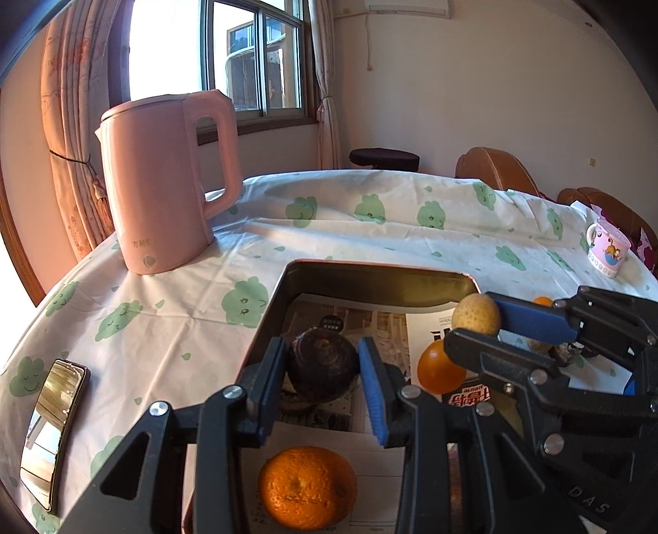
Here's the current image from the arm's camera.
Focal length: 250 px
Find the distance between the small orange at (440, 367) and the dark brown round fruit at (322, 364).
Around 7.5 centimetres

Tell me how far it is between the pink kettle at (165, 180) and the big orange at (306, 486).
Around 30.1 centimetres

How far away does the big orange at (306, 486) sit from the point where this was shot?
Around 7.7 centimetres

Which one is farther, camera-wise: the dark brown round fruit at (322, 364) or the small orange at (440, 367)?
The small orange

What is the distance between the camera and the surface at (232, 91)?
Around 114.6 centimetres

